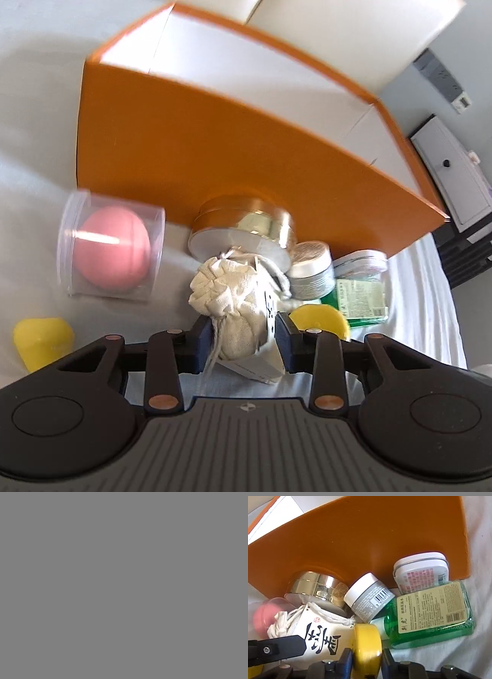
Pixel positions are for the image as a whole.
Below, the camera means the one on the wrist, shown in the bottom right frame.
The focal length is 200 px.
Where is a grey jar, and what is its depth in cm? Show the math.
Location: (368, 596)
Endpoints: (353, 611), (381, 582)
Size in pixels = √((381 − 353)² + (611 − 582)²) = 40 px
Actual size ≈ 3.7 cm
Distance = focal length × actual size ÷ size in pixels = 200 × 3.7 ÷ 40 = 18.5 cm
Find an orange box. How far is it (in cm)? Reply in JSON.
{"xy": [370, 533], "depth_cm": 15.5}
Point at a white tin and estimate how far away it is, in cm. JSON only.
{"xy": [421, 573], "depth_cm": 15.3}
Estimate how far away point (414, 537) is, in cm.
15.0
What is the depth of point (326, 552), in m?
0.182
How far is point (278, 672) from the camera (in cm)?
8.2
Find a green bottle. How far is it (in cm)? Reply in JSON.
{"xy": [429, 618], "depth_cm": 15.5}
